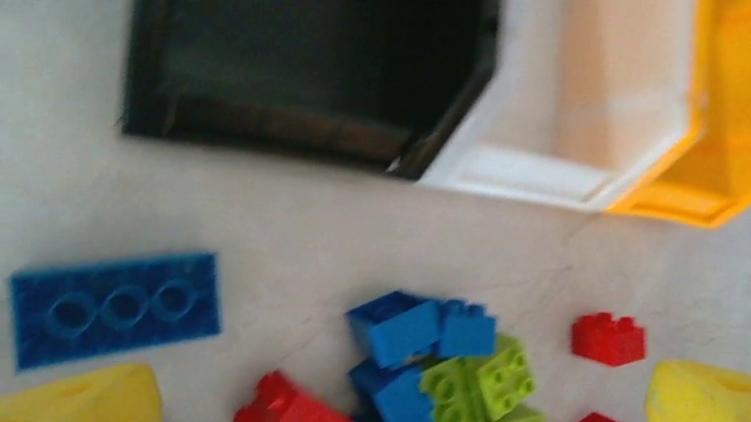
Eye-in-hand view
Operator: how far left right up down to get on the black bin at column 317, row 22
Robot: Left: 3.8 centimeters, then up: 4.6 centimeters.
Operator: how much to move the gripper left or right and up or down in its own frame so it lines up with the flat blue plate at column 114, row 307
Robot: Left: 10.0 centimeters, then down: 3.8 centimeters.
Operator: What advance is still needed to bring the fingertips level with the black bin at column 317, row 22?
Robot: 17.5 centimeters.
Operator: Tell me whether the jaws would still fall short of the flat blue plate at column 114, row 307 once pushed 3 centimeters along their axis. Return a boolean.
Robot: True
